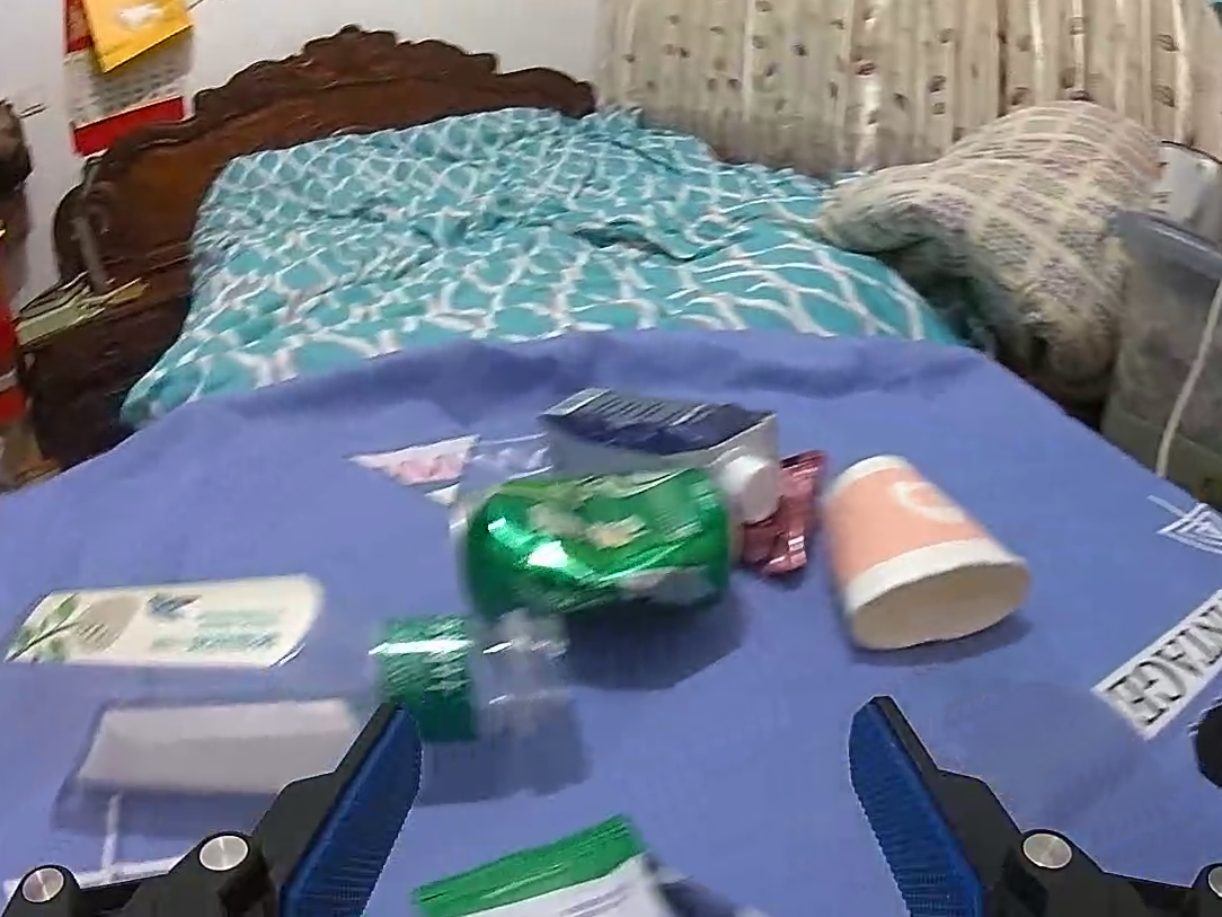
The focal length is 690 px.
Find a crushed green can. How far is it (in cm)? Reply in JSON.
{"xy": [596, 539], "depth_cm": 25.9}
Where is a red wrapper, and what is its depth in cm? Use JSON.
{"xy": [788, 528], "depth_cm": 32.8}
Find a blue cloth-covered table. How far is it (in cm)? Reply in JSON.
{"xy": [1053, 641], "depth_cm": 27.8}
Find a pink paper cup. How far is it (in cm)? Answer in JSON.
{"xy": [918, 550], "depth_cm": 26.5}
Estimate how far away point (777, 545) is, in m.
0.323
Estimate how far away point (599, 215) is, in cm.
113.0
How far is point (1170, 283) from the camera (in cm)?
51.1
